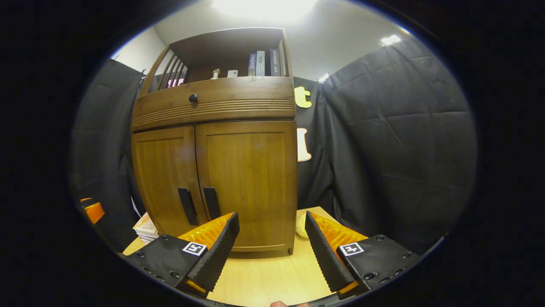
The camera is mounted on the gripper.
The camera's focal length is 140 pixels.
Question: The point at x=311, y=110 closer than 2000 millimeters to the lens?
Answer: Yes.

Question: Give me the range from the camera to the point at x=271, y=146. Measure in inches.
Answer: Maybe 14.0 inches.

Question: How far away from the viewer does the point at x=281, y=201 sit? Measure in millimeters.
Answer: Close to 382 millimeters.

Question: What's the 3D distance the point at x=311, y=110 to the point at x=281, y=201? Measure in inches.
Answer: Roughly 42.2 inches in a straight line.

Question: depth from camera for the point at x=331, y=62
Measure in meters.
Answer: Estimated at 1.132 meters.

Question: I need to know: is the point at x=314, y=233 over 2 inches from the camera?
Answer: Yes.

